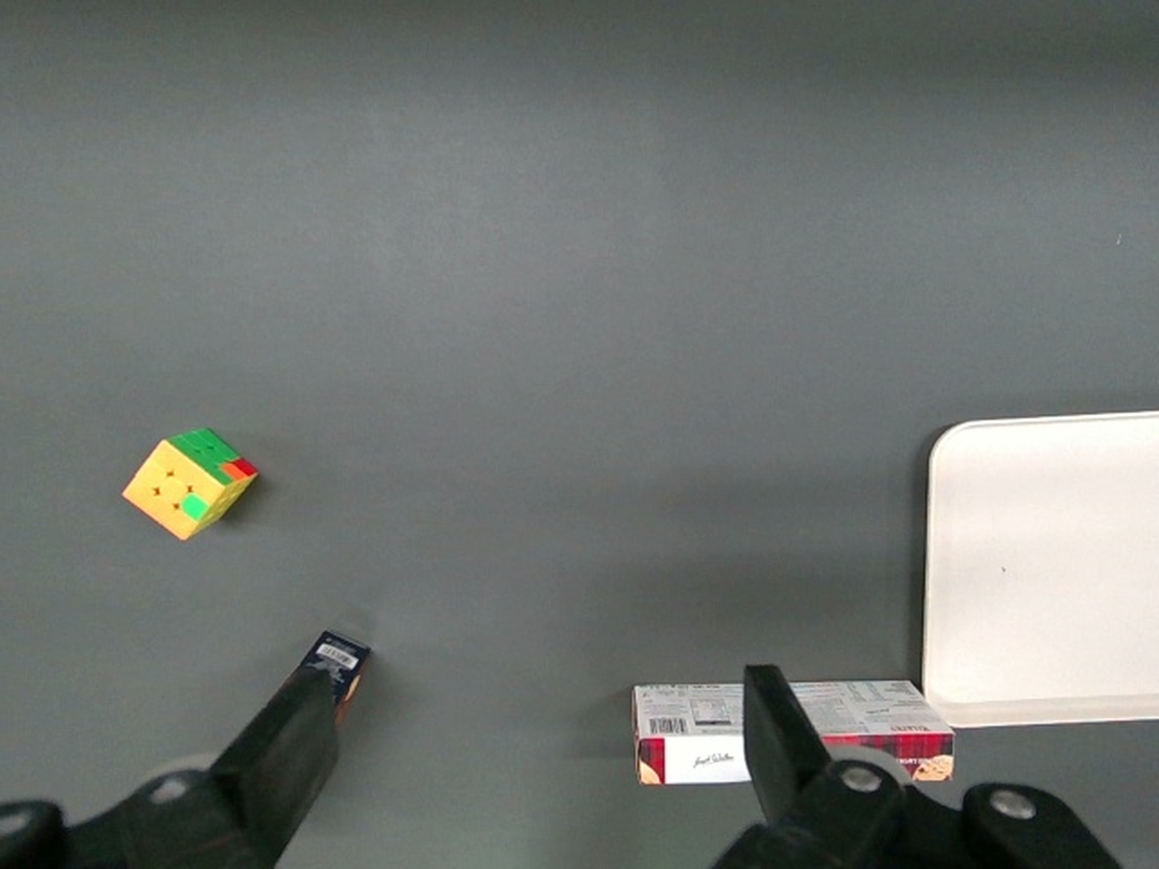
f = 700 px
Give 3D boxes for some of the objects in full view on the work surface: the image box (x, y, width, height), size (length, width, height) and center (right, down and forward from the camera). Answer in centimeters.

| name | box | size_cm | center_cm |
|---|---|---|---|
| yellow green puzzle cube | [123, 429, 134, 111] | [6.7, 6.6, 5.8] | [-29.3, 3.6, 54.4] |

